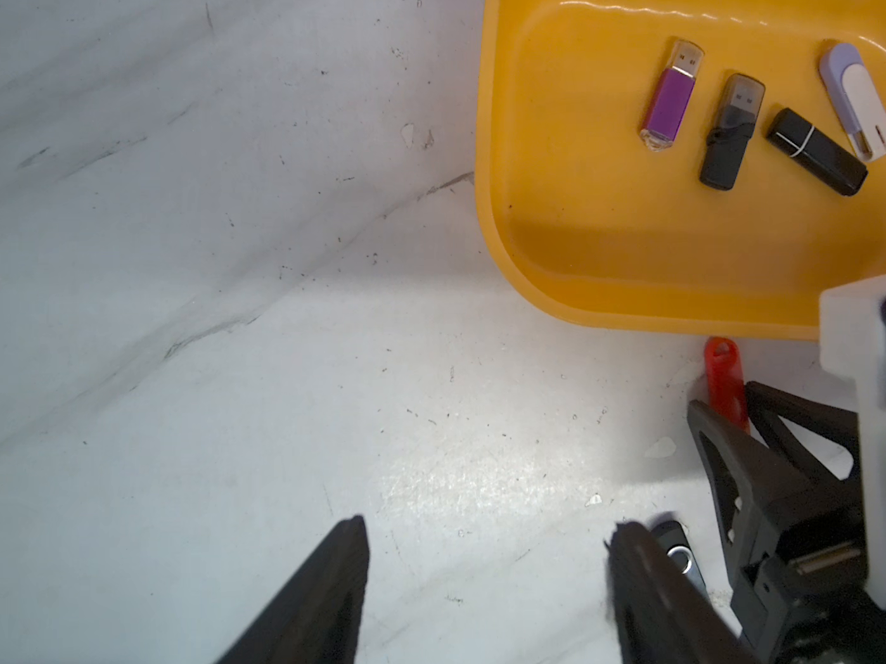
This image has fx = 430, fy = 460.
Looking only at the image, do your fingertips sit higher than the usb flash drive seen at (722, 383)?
no
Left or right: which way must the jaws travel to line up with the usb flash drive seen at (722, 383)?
right
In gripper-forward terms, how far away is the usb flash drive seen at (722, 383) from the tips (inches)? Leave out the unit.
4.9
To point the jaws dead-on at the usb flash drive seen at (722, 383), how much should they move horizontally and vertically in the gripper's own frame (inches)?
right 4.8, down 2.1
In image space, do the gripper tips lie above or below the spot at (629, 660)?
above
